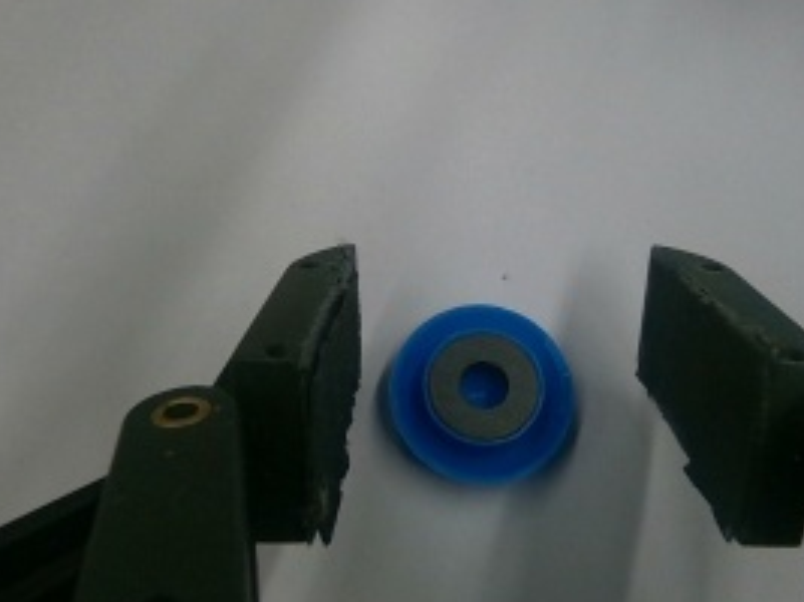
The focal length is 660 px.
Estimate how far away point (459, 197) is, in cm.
13.5
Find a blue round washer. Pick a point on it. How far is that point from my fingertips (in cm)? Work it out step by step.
Where the fingertips would meet: pixel (501, 299), depth ≈ 11.4 cm
Blue round washer: pixel (495, 459), depth ≈ 10.2 cm
Forward = object depth - fingertip depth = 10.2 - 11.4 = -1.2 cm
Right of the fingertips ≈ -0.2 cm
Down from the fingertips ≈ 2.4 cm
Total distance = √(forward² + right² + down²) = √((-1.2)² + (-0.2)² + 2.4²) = 2.7 cm
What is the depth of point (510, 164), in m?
0.14
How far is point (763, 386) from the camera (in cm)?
6.8
